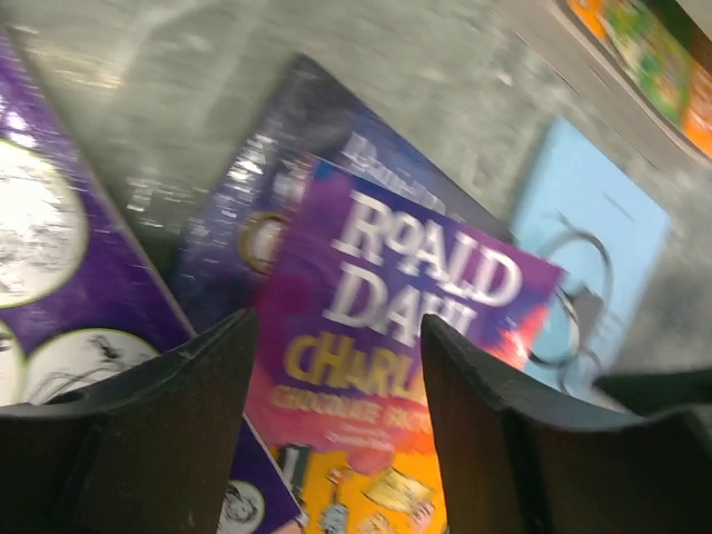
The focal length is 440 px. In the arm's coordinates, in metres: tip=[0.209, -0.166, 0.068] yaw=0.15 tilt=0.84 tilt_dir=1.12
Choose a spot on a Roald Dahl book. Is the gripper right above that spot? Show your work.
Roald Dahl book: at (369, 260)
Going straight down, the gripper lands at: (308, 304)
Gap right in the image ~ 0.026 m
Gap up in the image ~ 0.015 m
Image right, in the arm's axes = (cos(yaw), sin(yaw)) = (cos(0.15), sin(0.15)) = (0.989, 0.149)
Image up, in the arm's axes = (-sin(yaw), cos(yaw)) = (-0.149, 0.989)
Move = gap right * image right + gap up * image up = 0.026 * (0.989, 0.149) + 0.015 * (-0.149, 0.989) = (0.023, 0.019) m
Target = tip + move = (0.209, -0.166) + (0.023, 0.019) = (0.232, -0.147) m
Distance to move = sqrt(0.023**2 + 0.019**2) = 0.030 m
Lined up (within 0.02 m)? 0.030 >= 0.02, so no
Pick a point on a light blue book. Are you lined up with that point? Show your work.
Light blue book: at (584, 217)
Going straight down, the gripper lands at: (308, 304)
Gap right in the image ~ 0.197 m
Gap up in the image ~ 0.024 m
Image right, in the arm's axes = (cos(yaw), sin(yaw)) = (cos(0.15), sin(0.15)) = (0.989, 0.149)
Image up, in the arm's axes = (-sin(yaw), cos(yaw)) = (-0.149, 0.989)
Move = gap right * image right + gap up * image up = 0.197 * (0.989, 0.149) + 0.024 * (-0.149, 0.989) = (0.191, 0.053) m
Target = tip + move = (0.209, -0.166) + (0.191, 0.053) = (0.400, -0.113) m
Distance to move = sqrt(0.191**2 + 0.053**2) = 0.198 m
Lined up (within 0.02 m)? 0.198 >= 0.02, so no
